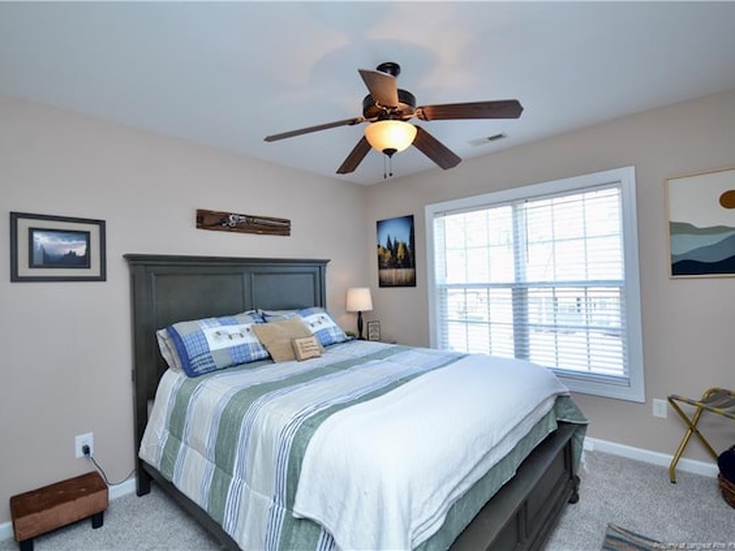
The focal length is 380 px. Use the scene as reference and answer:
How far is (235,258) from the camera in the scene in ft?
10.4

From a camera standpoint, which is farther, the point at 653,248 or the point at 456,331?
the point at 456,331

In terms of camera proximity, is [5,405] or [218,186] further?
[218,186]

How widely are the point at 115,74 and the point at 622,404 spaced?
4.00 m

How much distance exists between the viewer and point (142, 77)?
2.12m

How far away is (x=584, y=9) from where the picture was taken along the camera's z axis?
164 cm

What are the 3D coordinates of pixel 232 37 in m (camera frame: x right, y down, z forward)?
(-0.64, -1.13, 1.79)

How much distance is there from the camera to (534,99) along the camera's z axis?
2.45 meters

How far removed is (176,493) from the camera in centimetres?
221

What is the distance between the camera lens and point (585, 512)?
2.16m

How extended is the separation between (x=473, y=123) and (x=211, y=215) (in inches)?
86.9

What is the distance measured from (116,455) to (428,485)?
237 cm

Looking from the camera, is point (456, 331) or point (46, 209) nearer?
point (46, 209)

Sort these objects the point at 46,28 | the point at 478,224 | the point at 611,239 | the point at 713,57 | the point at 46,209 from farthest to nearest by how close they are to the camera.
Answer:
the point at 478,224
the point at 611,239
the point at 46,209
the point at 713,57
the point at 46,28

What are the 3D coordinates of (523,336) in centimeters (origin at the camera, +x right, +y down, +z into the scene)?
(140, 55, 333)

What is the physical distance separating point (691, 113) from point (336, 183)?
3.07 meters

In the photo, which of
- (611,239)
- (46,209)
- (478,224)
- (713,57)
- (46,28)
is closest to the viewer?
(46,28)

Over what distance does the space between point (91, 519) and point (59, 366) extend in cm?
92

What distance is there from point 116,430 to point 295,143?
97.8 inches

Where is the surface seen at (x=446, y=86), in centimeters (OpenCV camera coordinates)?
(48, -113, 224)

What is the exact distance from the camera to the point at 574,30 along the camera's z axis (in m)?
1.77

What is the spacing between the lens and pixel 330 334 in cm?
322

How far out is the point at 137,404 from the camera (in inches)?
104
